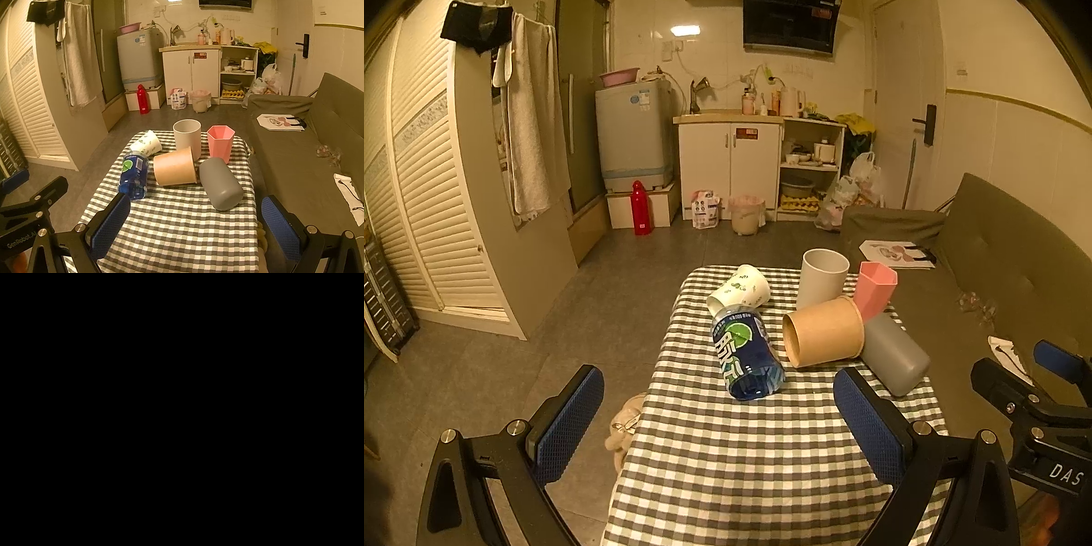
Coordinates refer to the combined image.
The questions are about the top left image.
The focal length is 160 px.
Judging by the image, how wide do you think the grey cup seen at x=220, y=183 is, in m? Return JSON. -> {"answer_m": 0.066}
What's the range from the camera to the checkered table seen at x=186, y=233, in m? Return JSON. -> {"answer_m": 0.276}
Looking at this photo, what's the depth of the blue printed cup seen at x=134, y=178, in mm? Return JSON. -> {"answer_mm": 313}
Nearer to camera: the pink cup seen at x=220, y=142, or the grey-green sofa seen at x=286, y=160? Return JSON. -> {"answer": "pink cup"}
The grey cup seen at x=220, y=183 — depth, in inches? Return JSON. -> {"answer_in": 11.7}
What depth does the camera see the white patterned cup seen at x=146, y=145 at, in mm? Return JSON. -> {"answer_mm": 428}
